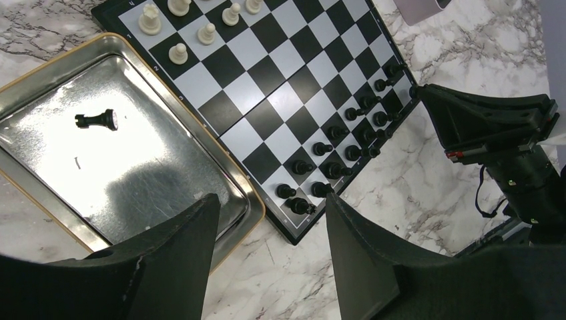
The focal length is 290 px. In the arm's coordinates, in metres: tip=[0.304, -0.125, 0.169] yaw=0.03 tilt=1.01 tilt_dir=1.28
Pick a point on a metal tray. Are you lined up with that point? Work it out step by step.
Metal tray: at (111, 180)
Spot straight below the gripper: (207, 190)
Gap right in the image: about -0.082 m
Gap up in the image: about 0.010 m
Image right, in the arm's axes = (cos(yaw), sin(yaw)) = (cos(0.03), sin(0.03)) = (1.000, 0.030)
Image up, in the arm's axes = (-sin(yaw), cos(yaw)) = (-0.030, 1.000)
Move = gap right * image right + gap up * image up = -0.082 * (1.000, 0.030) + 0.010 * (-0.030, 1.000) = (-0.082, 0.008) m
Goal = tip + move = (0.304, -0.125) + (-0.082, 0.008) = (0.222, -0.117) m
Distance to move = sqrt((-0.082)^2 + 0.008^2) = 0.082 m
Lined up (within 0.02 m)? 0.082 >= 0.02, so no
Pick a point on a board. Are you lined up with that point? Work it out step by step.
Board: at (290, 67)
Spot straight below the gripper: (207, 190)
Gap right in the image: about 0.081 m
Gap up in the image: about 0.132 m
Image right, in the arm's axes = (cos(yaw), sin(yaw)) = (cos(0.03), sin(0.03)) = (1.000, 0.030)
Image up, in the arm's axes = (-sin(yaw), cos(yaw)) = (-0.030, 1.000)
Move = gap right * image right + gap up * image up = 0.081 * (1.000, 0.030) + 0.132 * (-0.030, 1.000) = (0.077, 0.134) m
Goal = tip + move = (0.304, -0.125) + (0.077, 0.134) = (0.381, 0.009) m
Distance to move = sqrt(0.077^2 + 0.134^2) = 0.155 m
Lined up (within 0.02 m)? 0.155 >= 0.02, so no
